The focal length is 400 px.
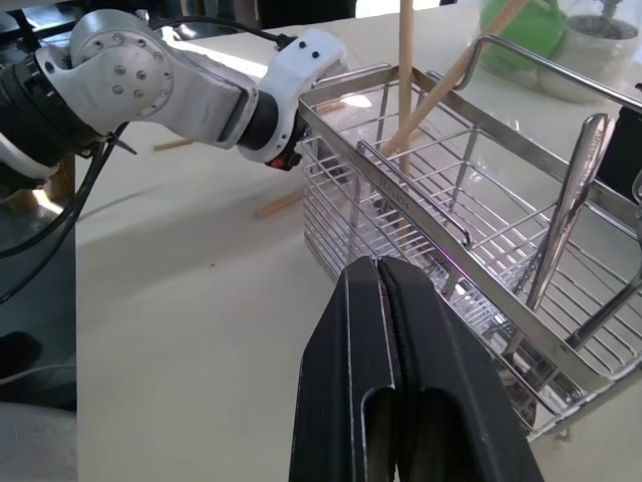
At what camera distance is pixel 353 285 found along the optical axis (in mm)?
76

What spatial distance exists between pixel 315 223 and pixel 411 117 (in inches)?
4.02

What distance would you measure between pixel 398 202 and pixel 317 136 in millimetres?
81

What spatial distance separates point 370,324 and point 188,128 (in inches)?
9.71

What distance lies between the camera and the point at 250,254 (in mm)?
330

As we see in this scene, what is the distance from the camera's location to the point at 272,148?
1.009ft

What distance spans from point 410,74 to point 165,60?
0.155m

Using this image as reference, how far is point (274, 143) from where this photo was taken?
1.001 ft

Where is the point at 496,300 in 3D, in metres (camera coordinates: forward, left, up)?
(0.155, -0.070, -0.023)

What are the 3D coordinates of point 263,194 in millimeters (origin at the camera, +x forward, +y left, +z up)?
(380, 51, 45)

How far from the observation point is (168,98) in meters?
0.254

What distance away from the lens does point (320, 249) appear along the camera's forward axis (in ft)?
1.019

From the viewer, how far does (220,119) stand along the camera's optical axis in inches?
11.02

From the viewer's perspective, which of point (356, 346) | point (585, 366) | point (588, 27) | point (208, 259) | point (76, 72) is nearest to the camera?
point (356, 346)

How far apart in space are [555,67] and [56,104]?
0.269m

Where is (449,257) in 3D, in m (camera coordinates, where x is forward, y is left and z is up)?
(0.168, -0.056, -0.007)

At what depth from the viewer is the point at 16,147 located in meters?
0.242

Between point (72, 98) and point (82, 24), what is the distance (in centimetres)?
4.3

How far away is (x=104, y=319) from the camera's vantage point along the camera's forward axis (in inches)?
11.37

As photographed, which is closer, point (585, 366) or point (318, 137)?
point (585, 366)

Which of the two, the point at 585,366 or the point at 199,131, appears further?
the point at 199,131

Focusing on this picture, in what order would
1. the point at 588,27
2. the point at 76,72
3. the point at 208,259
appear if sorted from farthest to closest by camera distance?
1. the point at 588,27
2. the point at 208,259
3. the point at 76,72
